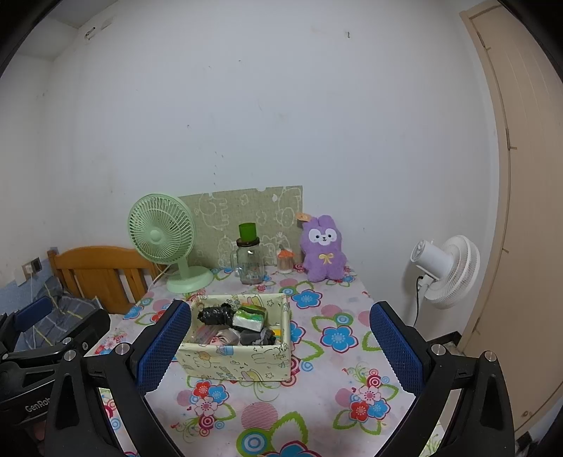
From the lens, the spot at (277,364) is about 11.8 in away.
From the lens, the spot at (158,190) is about 27.9 in away.
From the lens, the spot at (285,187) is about 28.3 in away.
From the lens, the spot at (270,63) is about 22.4 in away.
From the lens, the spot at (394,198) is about 28.6 in away.
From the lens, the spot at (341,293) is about 22.9 in away.
